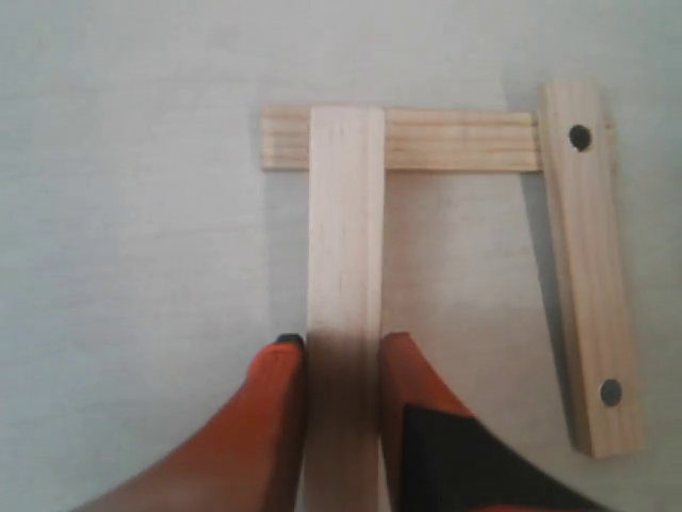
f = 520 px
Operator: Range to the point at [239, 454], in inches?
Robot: Around 2.7 inches.
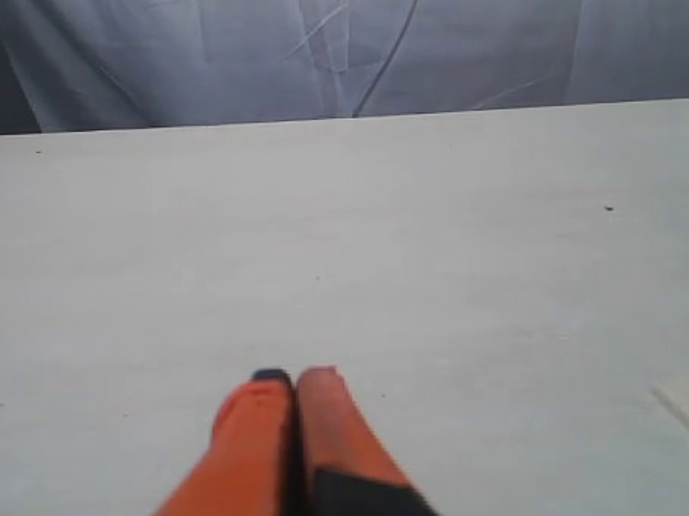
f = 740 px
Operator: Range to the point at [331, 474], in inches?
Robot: Around 3.4 inches.
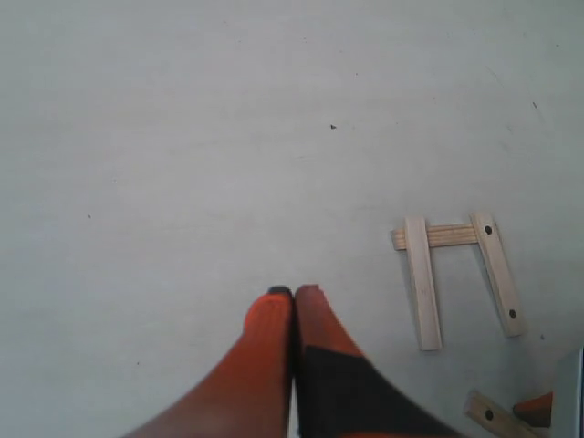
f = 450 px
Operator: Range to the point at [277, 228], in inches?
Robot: Around 14.7 inches.
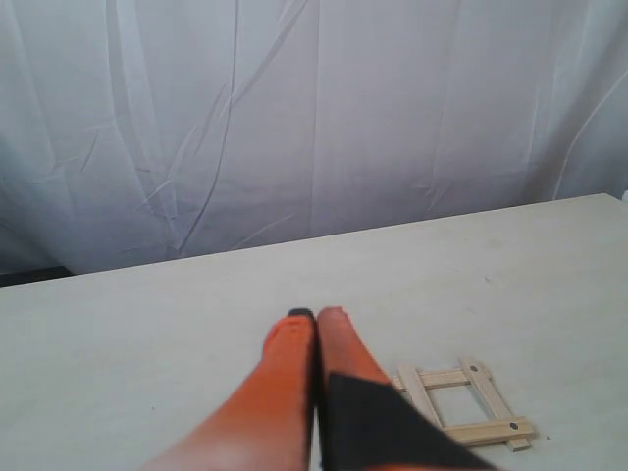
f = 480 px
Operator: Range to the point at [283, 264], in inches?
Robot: Around 28.7 inches.
